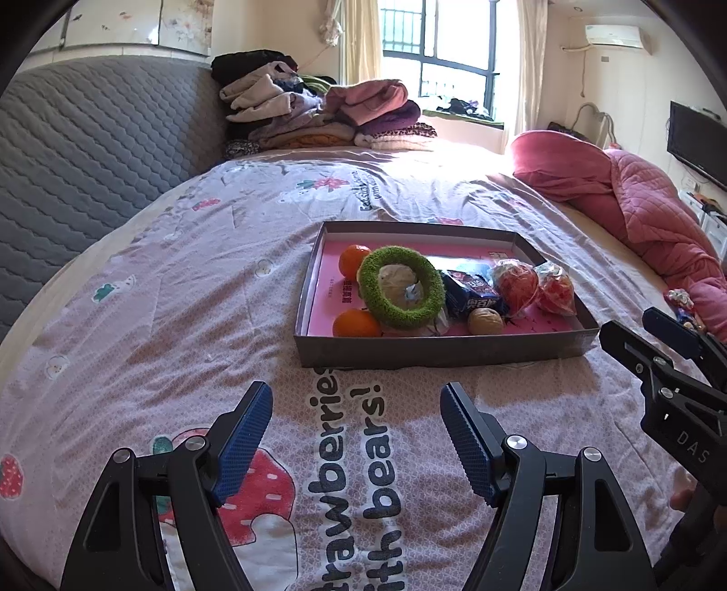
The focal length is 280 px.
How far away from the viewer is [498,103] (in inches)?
92.74

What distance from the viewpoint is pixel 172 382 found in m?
0.197

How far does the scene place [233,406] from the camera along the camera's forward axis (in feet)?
0.619

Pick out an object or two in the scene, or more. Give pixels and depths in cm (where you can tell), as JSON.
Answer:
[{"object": "fuzzy green ring", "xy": [400, 287]}, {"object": "blue snack packet", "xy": [473, 296], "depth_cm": 24.4}, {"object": "shallow grey box", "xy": [436, 353], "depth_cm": 21.5}, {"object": "walnut", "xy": [485, 321], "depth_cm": 22.8}]

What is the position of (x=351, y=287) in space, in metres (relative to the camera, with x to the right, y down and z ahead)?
(-0.008, -0.026, 0.305)

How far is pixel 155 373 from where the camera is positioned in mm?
200

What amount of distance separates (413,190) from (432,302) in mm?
442

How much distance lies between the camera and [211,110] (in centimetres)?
88.3

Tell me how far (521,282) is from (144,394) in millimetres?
367

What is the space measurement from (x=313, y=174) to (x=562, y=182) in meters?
0.752

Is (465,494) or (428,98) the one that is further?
(428,98)

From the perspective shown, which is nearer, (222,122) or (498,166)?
(498,166)

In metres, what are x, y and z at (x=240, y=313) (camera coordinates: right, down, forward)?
(-0.120, 0.002, 0.265)

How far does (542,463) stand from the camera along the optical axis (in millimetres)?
62

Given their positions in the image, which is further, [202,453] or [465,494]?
[465,494]

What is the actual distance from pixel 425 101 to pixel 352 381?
3173mm

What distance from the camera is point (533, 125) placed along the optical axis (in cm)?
201.3

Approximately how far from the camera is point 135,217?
0.510 meters
